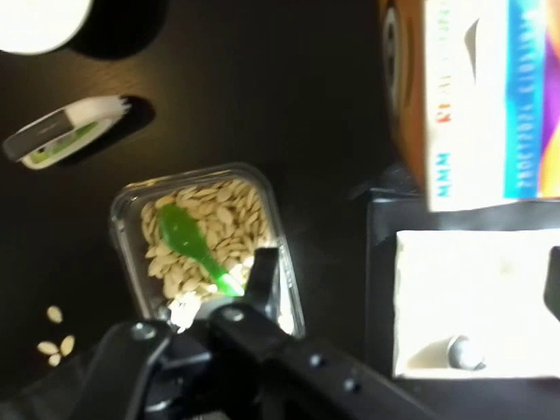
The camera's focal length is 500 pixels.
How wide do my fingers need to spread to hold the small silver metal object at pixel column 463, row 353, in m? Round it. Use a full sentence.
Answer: The small silver metal object at pixel column 463, row 353 measures 0.03 m across.
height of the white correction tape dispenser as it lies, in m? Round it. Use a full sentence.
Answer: As it sits, the white correction tape dispenser is 0.06 m tall.
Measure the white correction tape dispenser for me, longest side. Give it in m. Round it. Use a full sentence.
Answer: Taking its longest dimension, the white correction tape dispenser measures about 0.11 m.
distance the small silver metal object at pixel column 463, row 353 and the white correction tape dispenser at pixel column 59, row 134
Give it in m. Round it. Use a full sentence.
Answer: The small silver metal object at pixel column 463, row 353 and the white correction tape dispenser at pixel column 59, row 134 sit about 0.37 m from each other.
